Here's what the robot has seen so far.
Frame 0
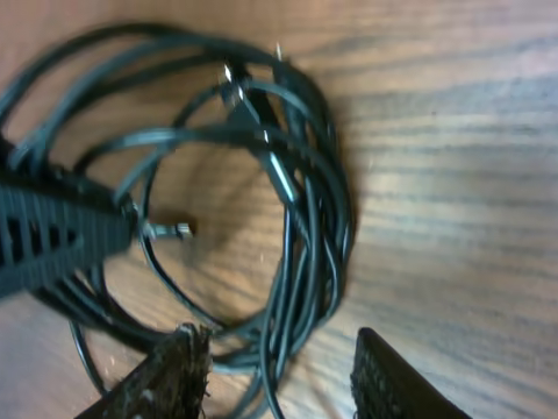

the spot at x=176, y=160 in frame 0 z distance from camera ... 0.21m
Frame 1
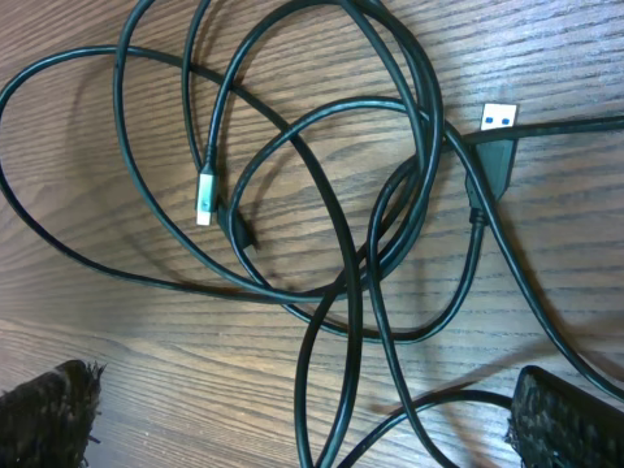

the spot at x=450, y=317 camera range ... 0.19m
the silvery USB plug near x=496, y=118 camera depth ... 0.16m
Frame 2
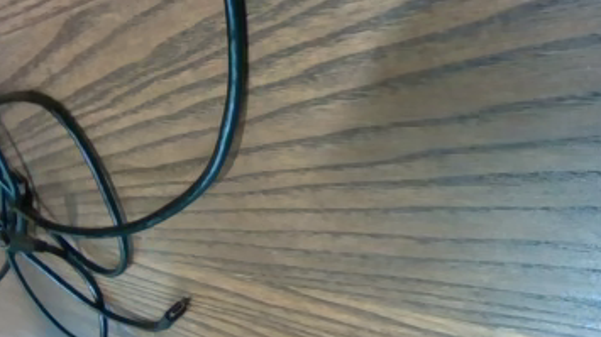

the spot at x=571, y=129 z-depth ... 0.12m
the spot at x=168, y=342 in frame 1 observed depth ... 0.29m
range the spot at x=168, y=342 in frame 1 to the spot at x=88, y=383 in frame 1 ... 0.22m
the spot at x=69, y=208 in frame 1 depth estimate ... 0.31m
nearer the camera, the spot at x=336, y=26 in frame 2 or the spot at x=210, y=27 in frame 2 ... the spot at x=336, y=26 in frame 2
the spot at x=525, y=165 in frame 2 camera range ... 0.13m
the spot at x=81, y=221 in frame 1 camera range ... 0.31m
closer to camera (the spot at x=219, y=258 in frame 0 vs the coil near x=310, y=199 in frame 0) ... the coil near x=310, y=199 in frame 0
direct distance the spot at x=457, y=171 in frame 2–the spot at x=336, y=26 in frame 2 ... 0.05m
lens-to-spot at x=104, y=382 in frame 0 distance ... 0.25m
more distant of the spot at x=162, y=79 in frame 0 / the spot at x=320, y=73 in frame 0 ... the spot at x=162, y=79 in frame 0
